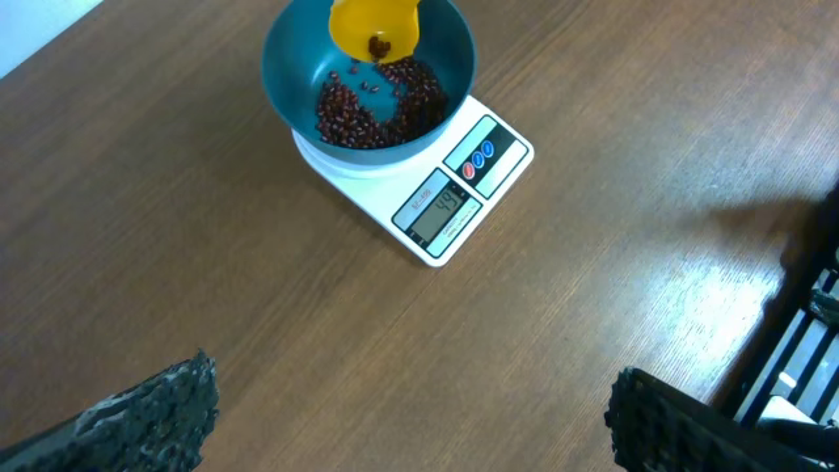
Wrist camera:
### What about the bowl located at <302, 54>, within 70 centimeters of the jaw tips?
yes

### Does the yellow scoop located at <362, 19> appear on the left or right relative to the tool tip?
left

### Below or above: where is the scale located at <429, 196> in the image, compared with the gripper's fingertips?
above

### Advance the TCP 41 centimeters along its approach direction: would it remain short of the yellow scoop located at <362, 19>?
no

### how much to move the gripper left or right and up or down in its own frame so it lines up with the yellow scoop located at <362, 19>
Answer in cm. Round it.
left: 4 centimeters, then up: 8 centimeters

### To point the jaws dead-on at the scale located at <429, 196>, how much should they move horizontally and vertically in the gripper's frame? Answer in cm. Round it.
right: 1 centimeter, then down: 7 centimeters

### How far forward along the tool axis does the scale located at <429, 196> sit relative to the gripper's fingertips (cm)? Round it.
30 centimeters

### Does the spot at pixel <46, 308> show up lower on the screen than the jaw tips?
no

